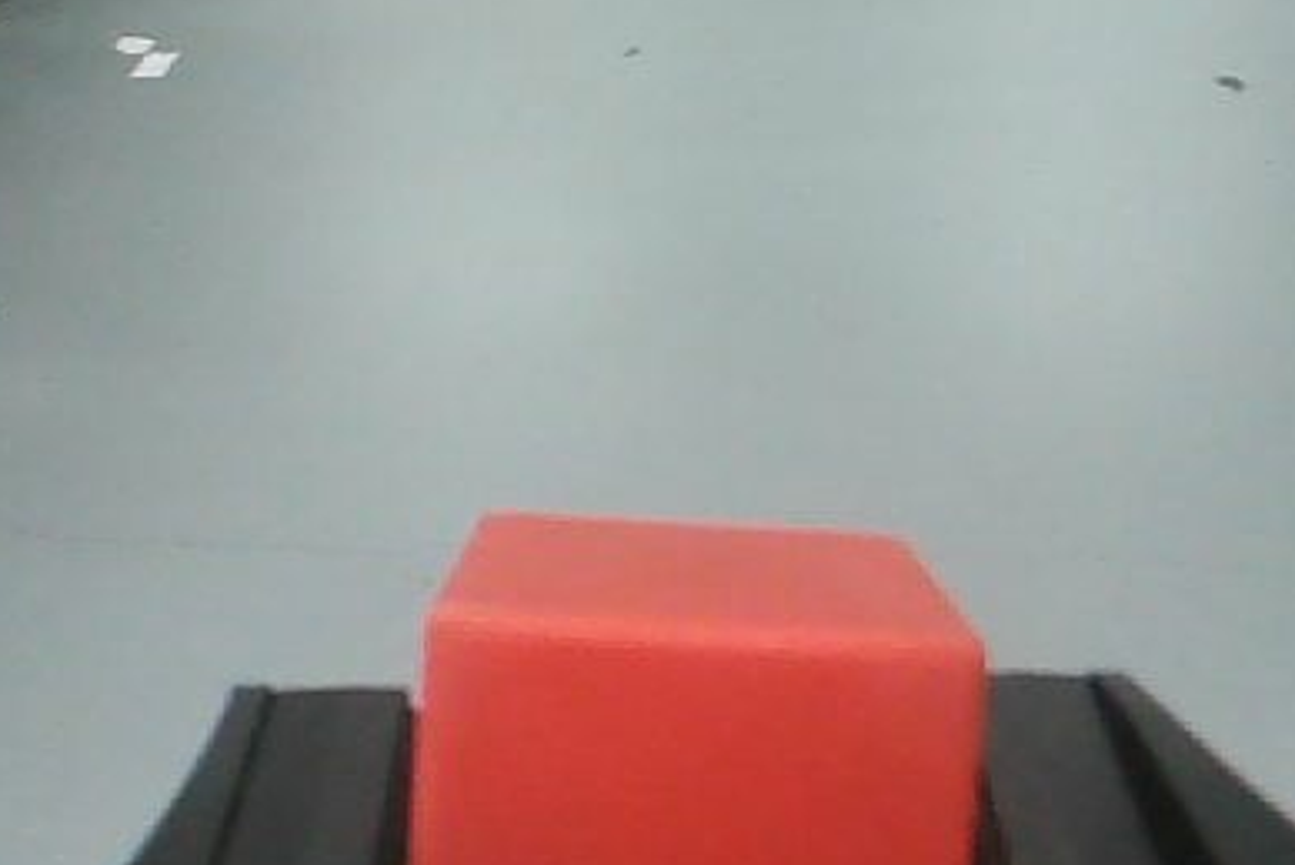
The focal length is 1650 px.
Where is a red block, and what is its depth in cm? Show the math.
Location: (695, 793)
Edge pixels: (411, 832), (968, 863)
Apparent size = sqrt((968 - 411)^2 + (863 - 832)^2) = 558 px
Actual size ≈ 3.9 cm
Depth = focal length * actual size / apparent size = 1650 * 3.9 / 558 = 11.5 cm
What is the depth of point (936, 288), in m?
1.65
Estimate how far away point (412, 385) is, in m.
1.66
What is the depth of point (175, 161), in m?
2.08
